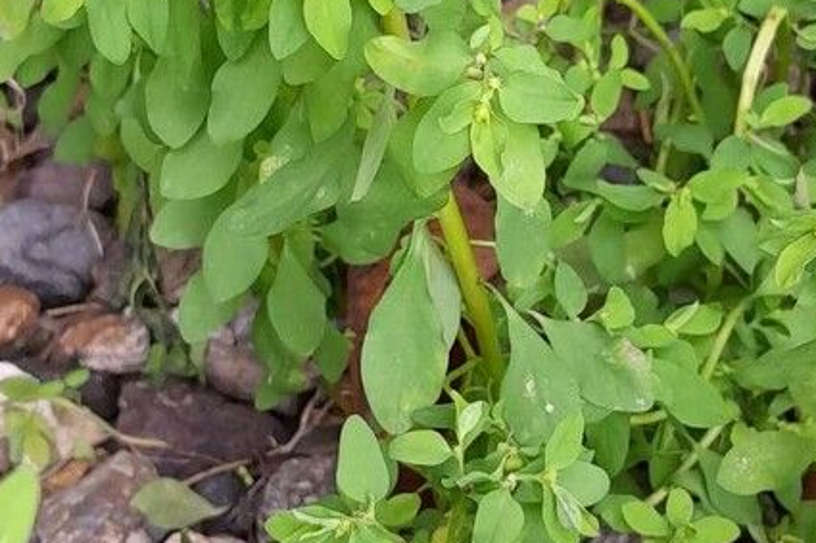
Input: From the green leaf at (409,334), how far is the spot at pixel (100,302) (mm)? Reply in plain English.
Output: That's roughly 111 mm.
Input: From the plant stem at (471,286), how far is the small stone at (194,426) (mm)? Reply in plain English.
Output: That's roughly 79 mm.
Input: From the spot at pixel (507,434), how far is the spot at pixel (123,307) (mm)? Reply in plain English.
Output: That's roughly 108 mm.
